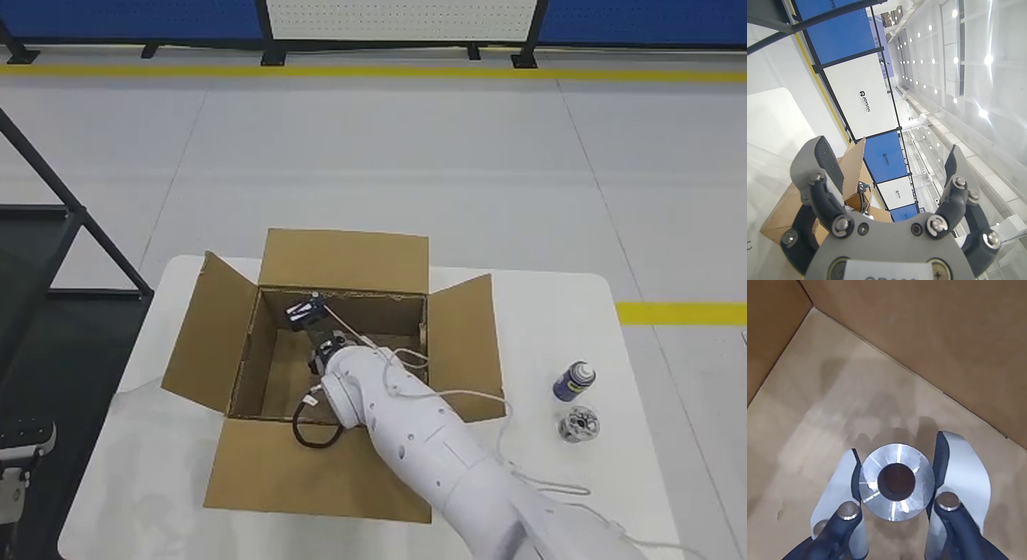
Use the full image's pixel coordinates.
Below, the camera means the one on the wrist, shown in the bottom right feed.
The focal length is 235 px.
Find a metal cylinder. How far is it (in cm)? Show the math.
Location: (897, 482)
Edge pixels: (897, 443), (897, 521)
Size in the image = 521 - 443 = 78 px
Actual size: about 3.5 cm
Distance from the camera = focal length * actual size / size in the image = 235 * 3.5 / 78 = 10.5 cm
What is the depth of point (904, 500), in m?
0.107
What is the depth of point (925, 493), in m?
0.108
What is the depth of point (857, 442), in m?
0.173
